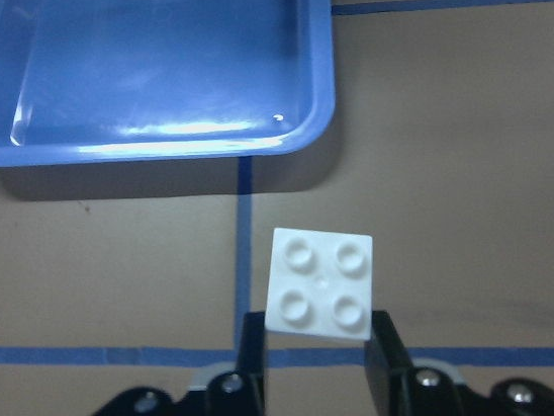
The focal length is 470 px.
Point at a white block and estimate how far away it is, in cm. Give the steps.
Location: (320, 269)
Edge pixels: (316, 335), (325, 231)
Size in the image = √((325 − 316)² + (335 − 231)²) = 104 px
Real size ≈ 3.1 cm
Depth = focal length × real size / size in the image = 470 × 3.1 / 104 = 14.0 cm
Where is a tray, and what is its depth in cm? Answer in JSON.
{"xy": [93, 67], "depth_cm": 36.3}
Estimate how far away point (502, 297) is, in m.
0.268
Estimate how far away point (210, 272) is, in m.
0.294
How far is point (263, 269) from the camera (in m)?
0.290
